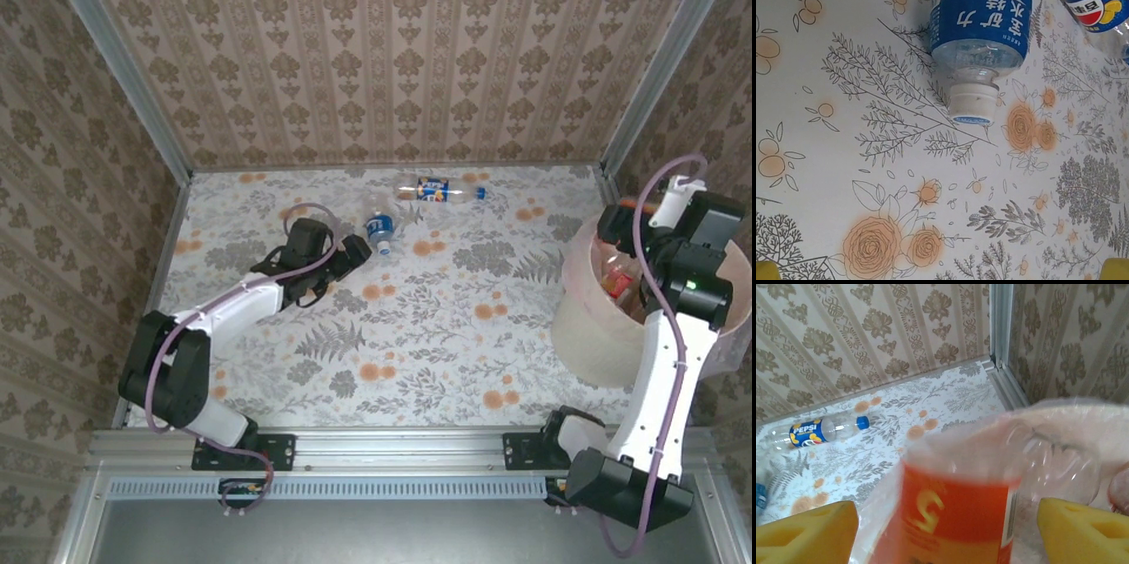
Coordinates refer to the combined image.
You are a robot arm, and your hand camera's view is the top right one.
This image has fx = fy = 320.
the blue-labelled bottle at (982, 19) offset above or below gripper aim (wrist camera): up: 0.06 metres
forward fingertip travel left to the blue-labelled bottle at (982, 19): 0.13 metres
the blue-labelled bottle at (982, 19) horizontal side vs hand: right
